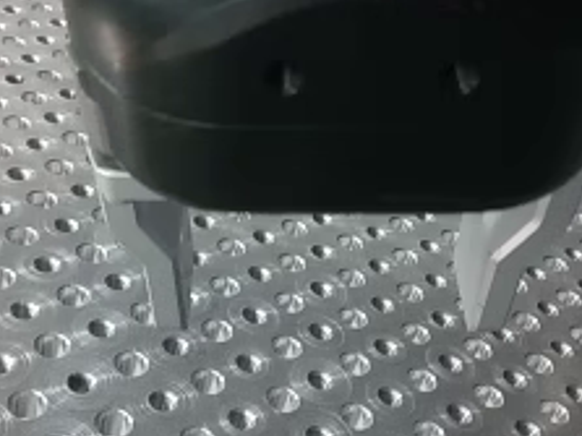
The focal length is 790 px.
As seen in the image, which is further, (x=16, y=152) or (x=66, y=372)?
(x=16, y=152)

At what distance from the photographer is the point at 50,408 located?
7.08 inches

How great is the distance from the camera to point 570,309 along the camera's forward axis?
0.275 meters

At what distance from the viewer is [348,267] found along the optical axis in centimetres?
25.9

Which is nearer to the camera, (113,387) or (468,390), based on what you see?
(113,387)

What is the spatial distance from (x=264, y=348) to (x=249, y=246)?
0.151 feet

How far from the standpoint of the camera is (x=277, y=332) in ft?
0.732

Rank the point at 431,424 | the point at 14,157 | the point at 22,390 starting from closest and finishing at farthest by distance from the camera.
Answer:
the point at 22,390, the point at 431,424, the point at 14,157

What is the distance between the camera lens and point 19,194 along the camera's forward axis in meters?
0.243

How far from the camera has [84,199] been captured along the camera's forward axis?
25.0 cm

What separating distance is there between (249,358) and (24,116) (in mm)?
130

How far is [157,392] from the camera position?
0.634 ft

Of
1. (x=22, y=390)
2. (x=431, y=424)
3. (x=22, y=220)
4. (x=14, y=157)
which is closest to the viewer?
(x=22, y=390)

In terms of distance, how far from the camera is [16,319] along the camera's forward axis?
200 mm

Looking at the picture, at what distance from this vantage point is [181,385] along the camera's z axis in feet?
0.646

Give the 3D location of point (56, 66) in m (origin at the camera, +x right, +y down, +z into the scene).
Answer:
(-0.093, -0.060, 0.316)

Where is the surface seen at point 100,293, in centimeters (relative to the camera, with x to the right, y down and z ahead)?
(-5.3, 2.1, 21.7)

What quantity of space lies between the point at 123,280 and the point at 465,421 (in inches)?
4.06

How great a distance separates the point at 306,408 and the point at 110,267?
2.76 inches

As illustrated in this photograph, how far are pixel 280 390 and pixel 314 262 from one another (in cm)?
6.1

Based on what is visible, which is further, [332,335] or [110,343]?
[332,335]

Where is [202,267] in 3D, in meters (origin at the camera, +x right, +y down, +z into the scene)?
(-0.027, 0.015, 0.238)
